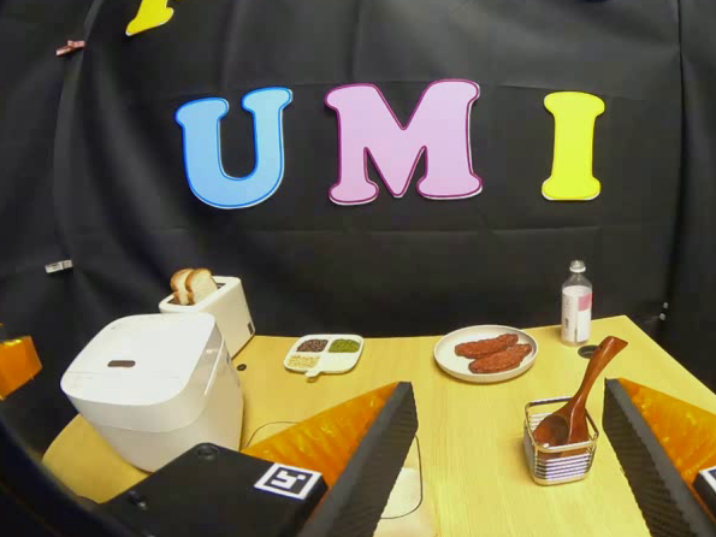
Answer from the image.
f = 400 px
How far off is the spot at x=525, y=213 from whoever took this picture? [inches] 33.4 in
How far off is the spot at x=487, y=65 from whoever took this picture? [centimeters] 75.0 cm
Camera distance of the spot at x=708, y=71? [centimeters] 57.2 cm
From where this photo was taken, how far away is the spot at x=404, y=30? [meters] 0.743 m
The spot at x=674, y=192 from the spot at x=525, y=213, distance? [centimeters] 47.6 cm
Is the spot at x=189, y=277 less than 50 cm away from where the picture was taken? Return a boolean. false
